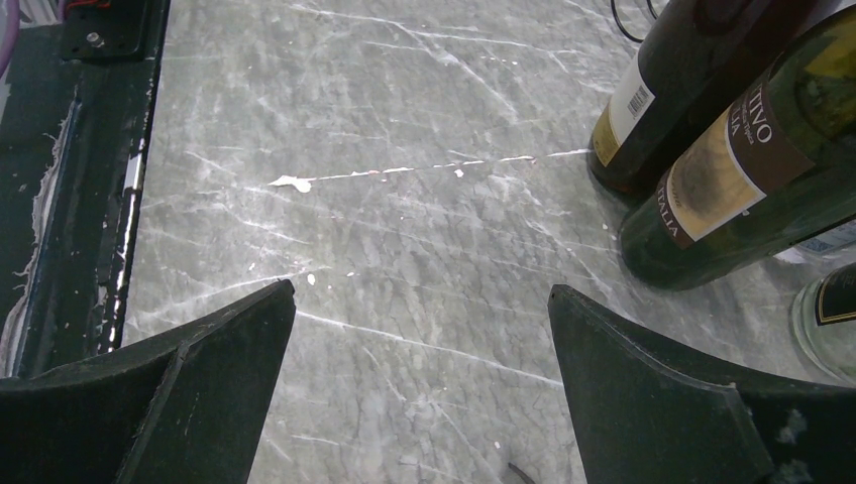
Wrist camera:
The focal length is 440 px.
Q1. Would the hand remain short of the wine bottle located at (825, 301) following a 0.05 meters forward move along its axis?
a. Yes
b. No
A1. a

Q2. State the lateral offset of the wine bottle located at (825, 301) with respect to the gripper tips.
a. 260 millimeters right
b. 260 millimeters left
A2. a

